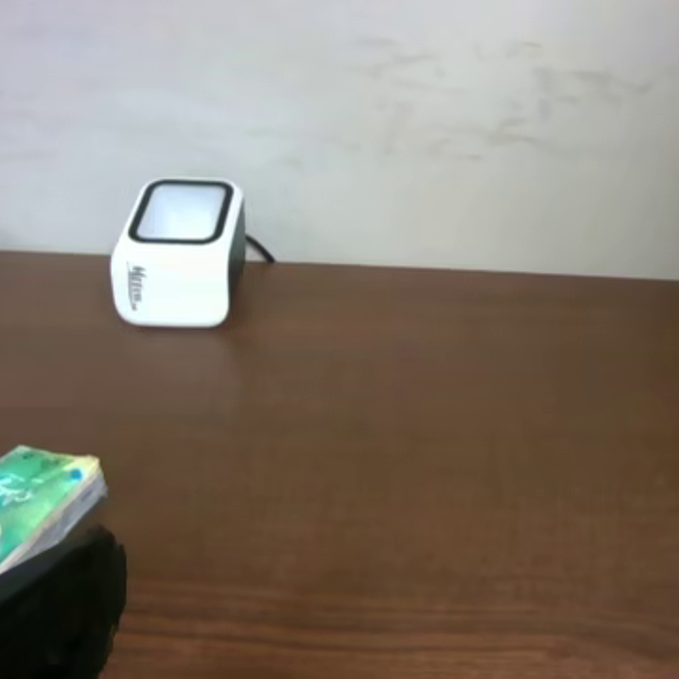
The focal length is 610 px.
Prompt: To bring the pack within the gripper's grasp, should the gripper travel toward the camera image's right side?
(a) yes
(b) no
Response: b

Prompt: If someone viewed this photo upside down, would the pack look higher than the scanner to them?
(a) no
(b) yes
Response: b

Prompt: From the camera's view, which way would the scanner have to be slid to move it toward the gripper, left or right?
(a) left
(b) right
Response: b

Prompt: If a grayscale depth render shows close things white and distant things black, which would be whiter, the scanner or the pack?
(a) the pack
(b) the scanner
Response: a

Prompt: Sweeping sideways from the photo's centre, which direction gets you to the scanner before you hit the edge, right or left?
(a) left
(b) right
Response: a

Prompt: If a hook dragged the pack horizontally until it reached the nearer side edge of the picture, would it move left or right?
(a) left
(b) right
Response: a

